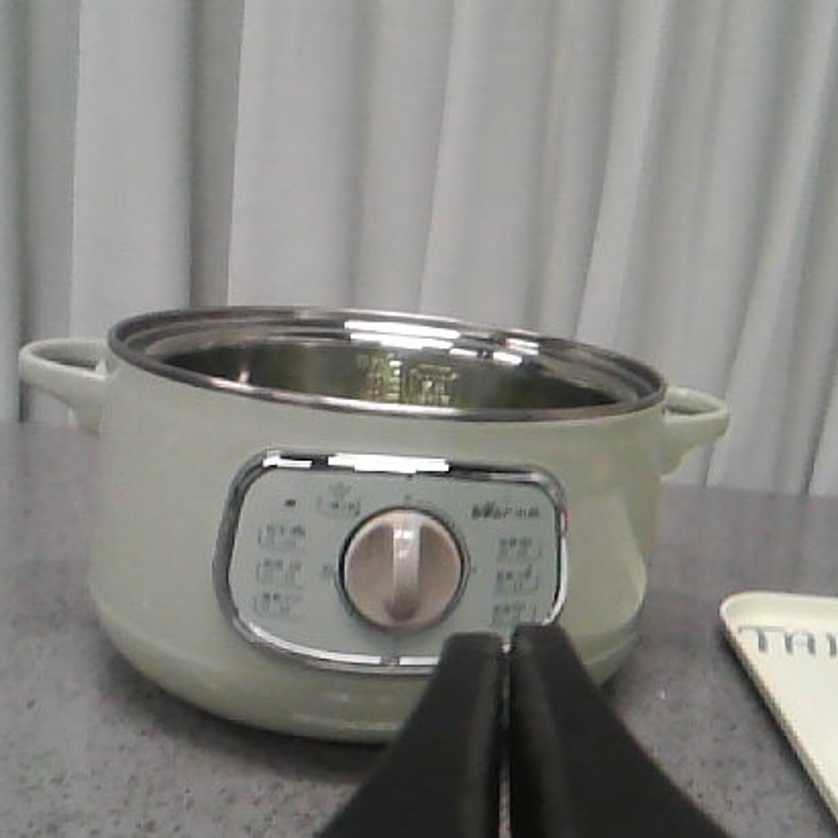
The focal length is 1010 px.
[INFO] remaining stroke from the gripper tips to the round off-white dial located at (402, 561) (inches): 7.3
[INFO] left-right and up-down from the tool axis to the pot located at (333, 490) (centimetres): left: 5.0, then down: 6.4
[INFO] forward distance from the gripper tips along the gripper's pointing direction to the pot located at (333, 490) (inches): 7.9
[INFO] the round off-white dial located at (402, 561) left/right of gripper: left
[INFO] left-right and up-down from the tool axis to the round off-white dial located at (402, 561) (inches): left: 1.1, then down: 3.2
